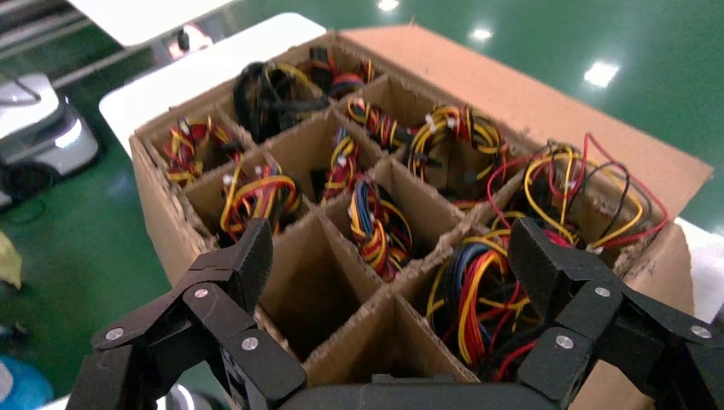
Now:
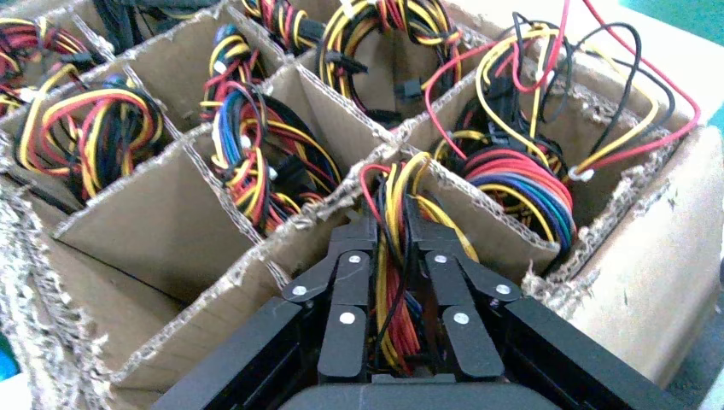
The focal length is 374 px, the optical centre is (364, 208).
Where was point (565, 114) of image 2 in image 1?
[582, 206]
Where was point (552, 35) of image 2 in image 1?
[575, 157]
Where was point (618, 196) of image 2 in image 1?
[618, 265]
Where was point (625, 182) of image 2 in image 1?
[622, 256]
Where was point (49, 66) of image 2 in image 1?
[208, 150]
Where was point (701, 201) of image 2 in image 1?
[671, 271]
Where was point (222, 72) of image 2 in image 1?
[343, 164]
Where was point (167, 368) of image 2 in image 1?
[326, 365]
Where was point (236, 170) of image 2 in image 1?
[371, 237]
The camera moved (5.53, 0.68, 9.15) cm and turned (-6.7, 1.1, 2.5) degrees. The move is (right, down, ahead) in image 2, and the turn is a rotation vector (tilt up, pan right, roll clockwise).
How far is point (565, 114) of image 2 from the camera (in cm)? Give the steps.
In image 1: (582, 206)
Lens distortion: small
With the camera's turn undone = (582, 206) rotated by (6.7, -1.1, -2.5) degrees = (573, 153)
Shift in y = 153 - 114 = 39 px
Pixels from centre = 153 - 208 = -55 px
Depth = (focal length * move down - pixels from centre * move ahead) / shift = (374 * 0.68 - (-55) * 9.15) / 39 = (254.32 - (-503.25)) / 39 = 757.57 / 39 = 19.4 cm
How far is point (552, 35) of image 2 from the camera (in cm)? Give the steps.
In image 1: (575, 157)
Lens distortion: small
With the camera's turn undone = (575, 157) rotated by (6.7, -1.1, -2.5) degrees = (567, 103)
Shift in y = 103 - 35 = 68 px
Pixels from centre = 103 - 208 = -105 px
Depth = (focal length * move down - pixels from centre * move ahead) / shift = (374 * 0.68 - (-105) * 9.15) / 68 = (254.32 - (-960.75)) / 68 = 1215.07 / 68 = 17.9 cm
